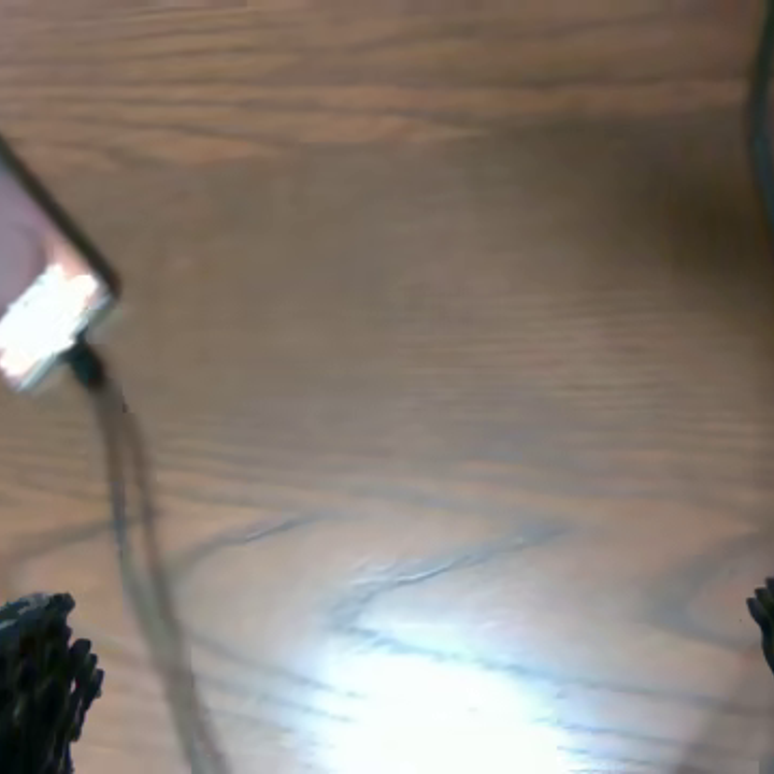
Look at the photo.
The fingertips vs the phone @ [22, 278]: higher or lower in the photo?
Lower
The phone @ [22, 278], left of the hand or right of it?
Left
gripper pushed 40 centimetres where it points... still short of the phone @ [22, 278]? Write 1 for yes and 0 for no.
0
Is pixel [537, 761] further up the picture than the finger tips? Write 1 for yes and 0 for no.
0
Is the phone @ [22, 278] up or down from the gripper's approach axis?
Down
